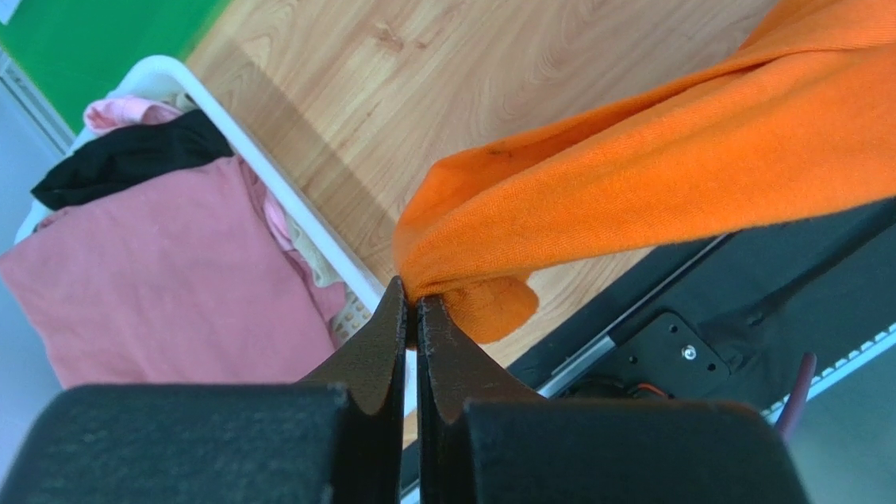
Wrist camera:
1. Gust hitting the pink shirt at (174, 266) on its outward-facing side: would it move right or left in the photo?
right
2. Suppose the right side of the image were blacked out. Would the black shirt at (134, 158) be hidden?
no
